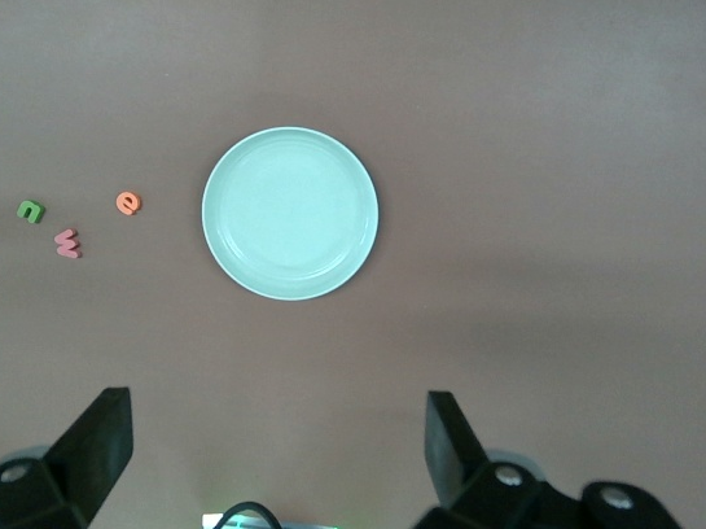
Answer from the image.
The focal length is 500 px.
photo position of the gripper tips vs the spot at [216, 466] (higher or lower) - higher
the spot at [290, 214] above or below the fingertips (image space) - above
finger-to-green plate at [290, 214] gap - 427mm
